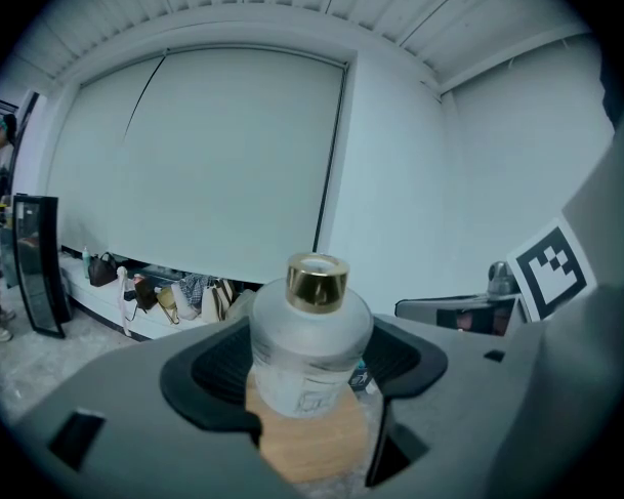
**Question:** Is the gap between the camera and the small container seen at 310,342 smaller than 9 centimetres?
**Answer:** yes

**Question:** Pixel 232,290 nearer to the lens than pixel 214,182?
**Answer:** no

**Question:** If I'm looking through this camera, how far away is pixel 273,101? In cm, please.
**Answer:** approximately 83.1 centimetres

